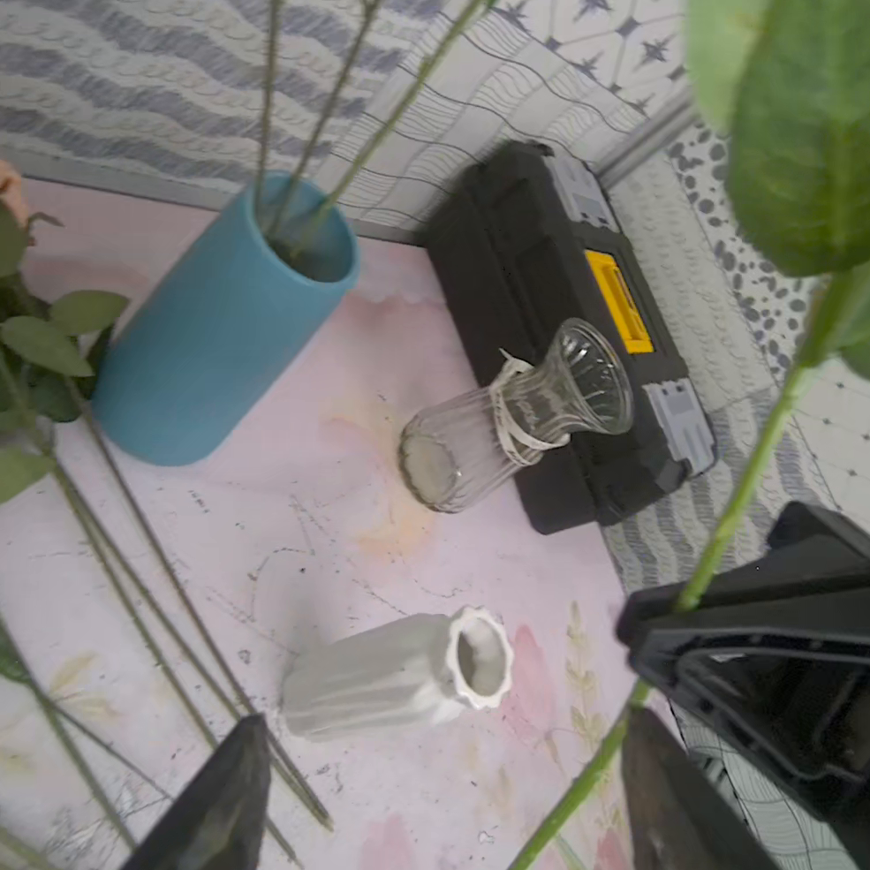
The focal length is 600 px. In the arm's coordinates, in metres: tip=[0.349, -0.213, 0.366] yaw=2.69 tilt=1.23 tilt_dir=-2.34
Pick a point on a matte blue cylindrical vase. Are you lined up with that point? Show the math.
Matte blue cylindrical vase: at (209, 332)
Spot straight below the gripper: (4, 843)
Offset right in the image ≈ -0.014 m (measured in the arm's xy plane; from this camera angle, the point appears right of the landing spot)
Offset up in the image ≈ 0.209 m
Image right, in the arm's axes = (cos(yaw), sin(yaw)) = (cos(2.69), sin(2.69)) = (-0.900, 0.436)
Image up, in the arm's axes = (-sin(yaw), cos(yaw)) = (-0.436, -0.900)
Move = offset right × image right + offset up × image up = -0.014 × (-0.900, 0.436) + 0.209 × (-0.436, -0.900) = (-0.079, -0.194) m
Goal = tip + move = (0.349, -0.213) + (-0.079, -0.194) = (0.270, -0.407) m
Length of the move = √((-0.079)² + (-0.194)²) = 0.209 m
Lined up (within 0.02 m)? 0.209 ≥ 0.02, so no
